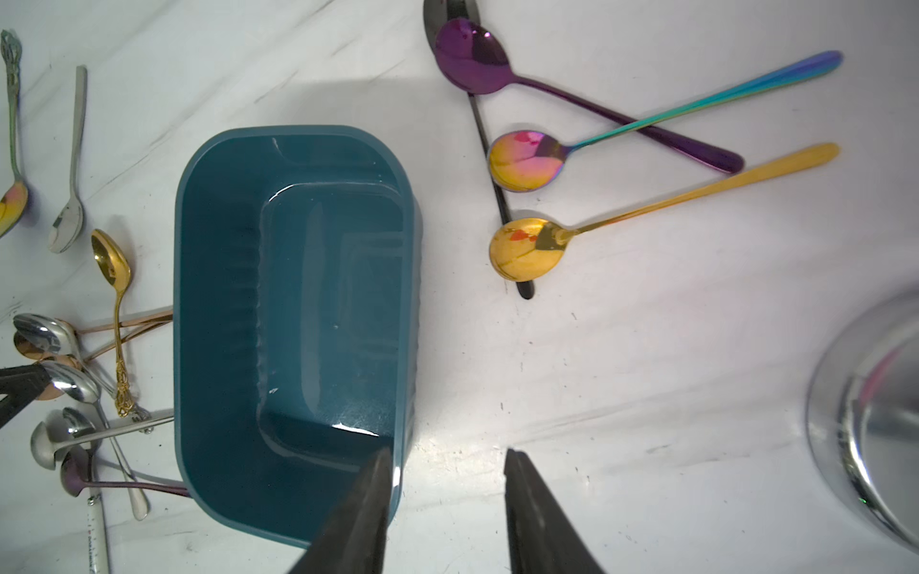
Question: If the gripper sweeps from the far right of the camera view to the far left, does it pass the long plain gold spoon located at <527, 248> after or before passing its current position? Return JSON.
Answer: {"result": "before"}

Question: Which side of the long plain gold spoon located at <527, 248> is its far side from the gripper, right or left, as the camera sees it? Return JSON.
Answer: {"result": "right"}

